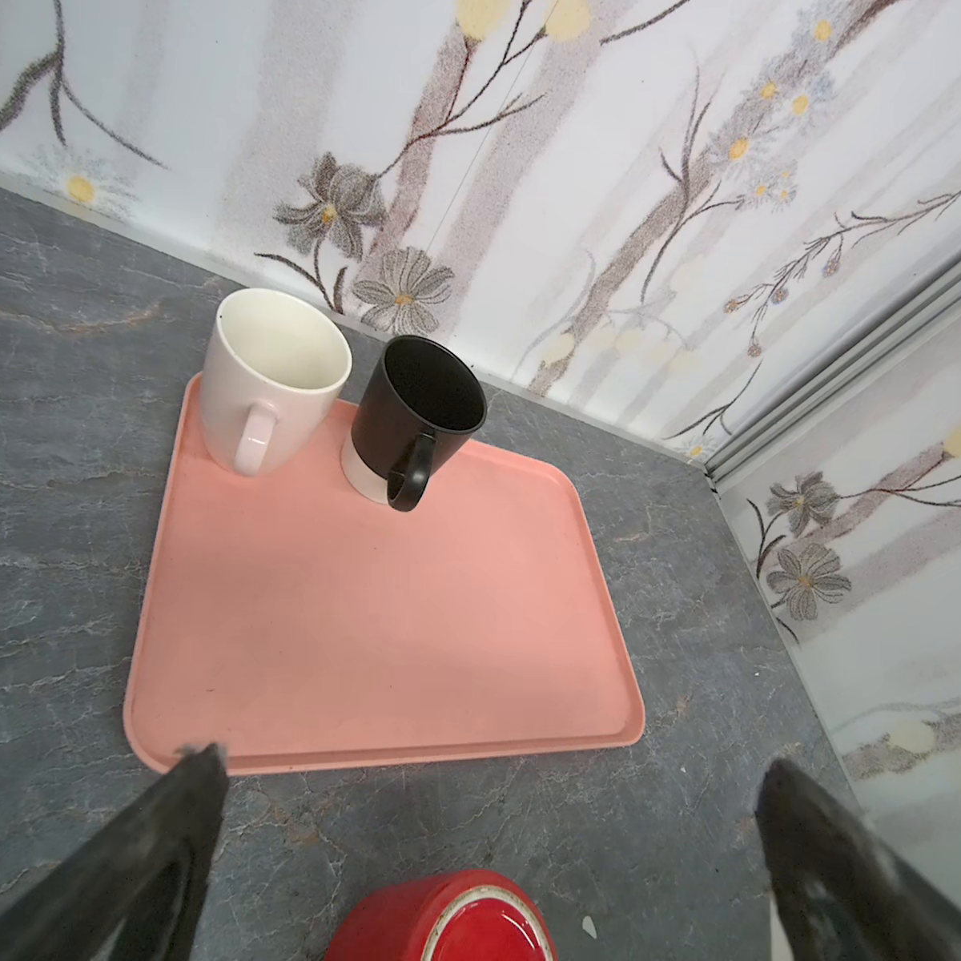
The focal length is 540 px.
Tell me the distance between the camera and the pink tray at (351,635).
The depth is 357 mm.

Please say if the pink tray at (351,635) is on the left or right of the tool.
The pink tray at (351,635)? left.

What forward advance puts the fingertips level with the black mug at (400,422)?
Around 281 mm to go.

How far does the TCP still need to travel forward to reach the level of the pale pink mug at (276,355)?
Estimated 299 mm.

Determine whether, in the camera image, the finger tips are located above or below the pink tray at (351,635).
The finger tips appear below the pink tray at (351,635) in the camera image.

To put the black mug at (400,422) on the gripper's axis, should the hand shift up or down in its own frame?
Shift down.

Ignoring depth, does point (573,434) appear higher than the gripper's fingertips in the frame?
Yes.

